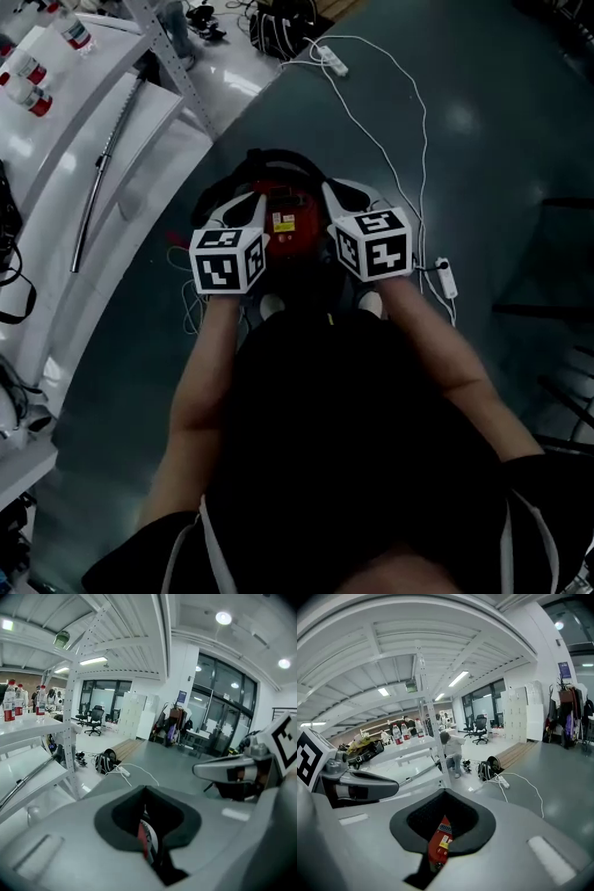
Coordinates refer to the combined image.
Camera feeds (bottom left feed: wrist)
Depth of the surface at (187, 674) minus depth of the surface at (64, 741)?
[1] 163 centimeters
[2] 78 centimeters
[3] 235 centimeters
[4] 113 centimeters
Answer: 3
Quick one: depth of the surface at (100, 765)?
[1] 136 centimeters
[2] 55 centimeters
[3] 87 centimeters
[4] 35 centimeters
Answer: 1
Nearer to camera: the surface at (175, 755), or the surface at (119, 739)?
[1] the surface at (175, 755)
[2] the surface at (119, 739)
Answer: 1
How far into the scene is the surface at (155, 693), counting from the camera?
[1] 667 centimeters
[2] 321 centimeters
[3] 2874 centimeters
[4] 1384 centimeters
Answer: 2
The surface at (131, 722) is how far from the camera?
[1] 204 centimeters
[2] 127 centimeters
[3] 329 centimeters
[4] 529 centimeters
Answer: 3
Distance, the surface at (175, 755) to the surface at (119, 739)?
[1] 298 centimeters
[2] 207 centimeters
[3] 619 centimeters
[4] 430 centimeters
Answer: 2
